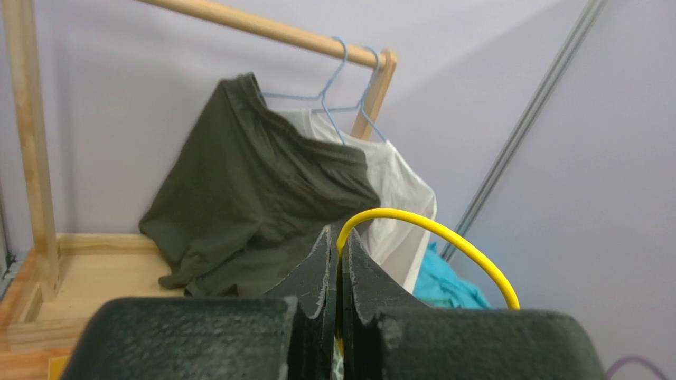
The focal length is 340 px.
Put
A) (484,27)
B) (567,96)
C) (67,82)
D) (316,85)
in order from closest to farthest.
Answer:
(67,82), (316,85), (484,27), (567,96)

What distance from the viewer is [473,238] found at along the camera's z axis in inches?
44.75

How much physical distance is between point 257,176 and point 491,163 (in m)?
0.749

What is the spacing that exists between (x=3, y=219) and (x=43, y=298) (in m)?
0.188

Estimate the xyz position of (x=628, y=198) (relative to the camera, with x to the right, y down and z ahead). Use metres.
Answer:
(0.646, 0.012, 0.767)

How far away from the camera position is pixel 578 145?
2.858ft

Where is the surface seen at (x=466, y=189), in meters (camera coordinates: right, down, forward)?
(0.397, -0.013, 1.098)

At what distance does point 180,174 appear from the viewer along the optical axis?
714mm

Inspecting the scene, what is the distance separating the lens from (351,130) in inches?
27.06

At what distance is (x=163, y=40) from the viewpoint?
60.0 centimetres

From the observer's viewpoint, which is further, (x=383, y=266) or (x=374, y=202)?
(x=383, y=266)

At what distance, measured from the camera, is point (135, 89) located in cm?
62.7

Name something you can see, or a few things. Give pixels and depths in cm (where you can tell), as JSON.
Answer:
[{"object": "white garment", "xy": [400, 195], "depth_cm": 62.7}, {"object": "yellow cable", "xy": [444, 234]}, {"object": "wooden rail", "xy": [261, 28], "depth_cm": 50.9}, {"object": "olive garment", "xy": [254, 190], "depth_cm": 69.5}]

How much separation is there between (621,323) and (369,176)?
2.178ft

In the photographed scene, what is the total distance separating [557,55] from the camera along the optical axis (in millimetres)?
923

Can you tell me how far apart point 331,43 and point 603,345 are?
889 mm

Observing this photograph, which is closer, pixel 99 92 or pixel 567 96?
pixel 99 92

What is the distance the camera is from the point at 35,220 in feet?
1.762
